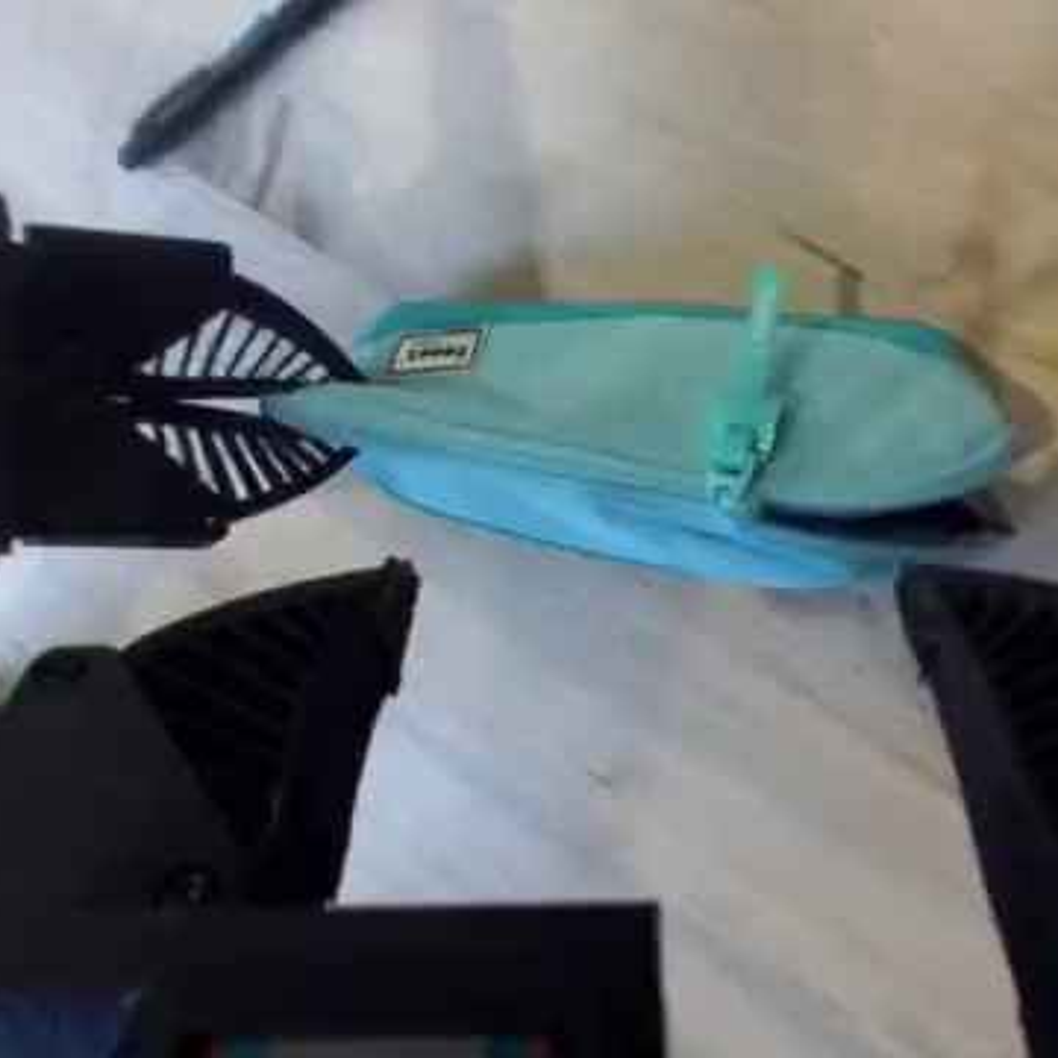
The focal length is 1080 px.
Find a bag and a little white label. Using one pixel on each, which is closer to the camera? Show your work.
Bag: at (756, 445), depth ≈ 26.3 cm
Little white label: at (436, 351), depth ≈ 35.2 cm
Depths: 26.3 < 35.2
Closer: bag
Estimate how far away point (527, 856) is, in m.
0.434
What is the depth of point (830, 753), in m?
0.379
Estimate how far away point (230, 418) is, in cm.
31.3
